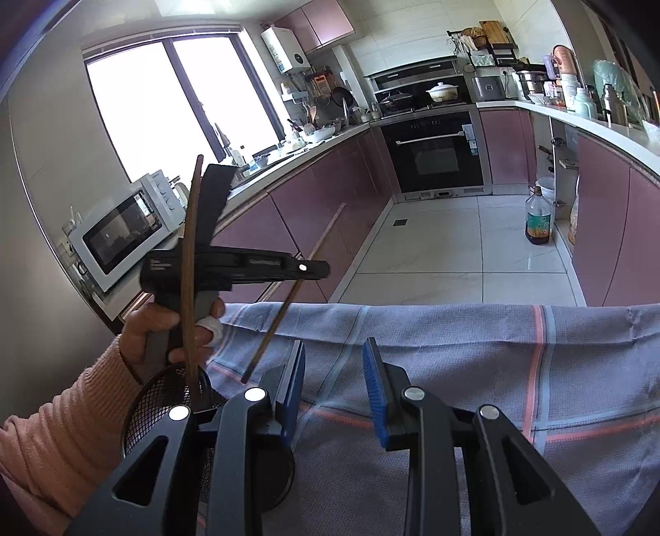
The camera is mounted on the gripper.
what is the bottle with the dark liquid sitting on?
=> It's on the tiled floor, next to the open cabinet on the right.
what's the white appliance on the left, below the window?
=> It's a microwave with a dark door window.
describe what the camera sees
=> A wide-angle kitchen view with mauve cabinets and an oven at the back, black gripper jaws over a checked cloth in front, and a hand at left holding a black device beside wooden sticks and a mesh strainer.
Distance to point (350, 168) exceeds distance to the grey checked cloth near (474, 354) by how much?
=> 4.6 ft
